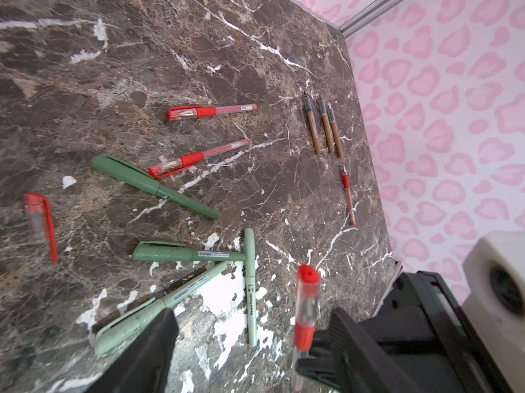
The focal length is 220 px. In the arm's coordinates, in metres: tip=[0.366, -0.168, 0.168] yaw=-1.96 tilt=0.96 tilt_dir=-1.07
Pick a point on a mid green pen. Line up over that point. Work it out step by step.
Mid green pen: pixel (136, 320)
Going straight down, the gripper lands at: (132, 282)
Gap right in the picture: about 0.003 m
Gap up in the picture: about -0.028 m
Picture right, in the arm's axes = (cos(yaw), sin(yaw)) = (cos(-1.96), sin(-1.96)) = (-0.379, -0.925)
Picture up, in the arm's axes = (-sin(yaw), cos(yaw)) = (0.925, -0.379)
Move = gap right * picture right + gap up * picture up = 0.003 * (-0.379, -0.925) + (-0.028) * (0.925, -0.379) = (-0.027, 0.008) m
Target = tip + move = (0.366, -0.168) + (-0.027, 0.008) = (0.339, -0.160) m
Distance to move = sqrt((-0.027)^2 + 0.008^2) = 0.028 m
Lined up already (within 0.02 m)? 0.028 >= 0.02, so no
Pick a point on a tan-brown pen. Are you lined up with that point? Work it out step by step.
Tan-brown pen: pixel (307, 99)
Going straight down, the gripper lands at: (132, 282)
Gap right in the picture: about 0.295 m
Gap up in the picture: about 0.305 m
Picture right, in the arm's axes = (cos(yaw), sin(yaw)) = (cos(-1.96), sin(-1.96)) = (-0.379, -0.925)
Picture up, in the arm's axes = (-sin(yaw), cos(yaw)) = (0.925, -0.379)
Move = gap right * picture right + gap up * picture up = 0.295 * (-0.379, -0.925) + 0.305 * (0.925, -0.379) = (0.170, -0.388) m
Target = tip + move = (0.366, -0.168) + (0.170, -0.388) = (0.536, -0.556) m
Distance to move = sqrt(0.170^2 + (-0.388)^2) = 0.424 m
Lined up (within 0.02 m)? 0.424 >= 0.02, so no
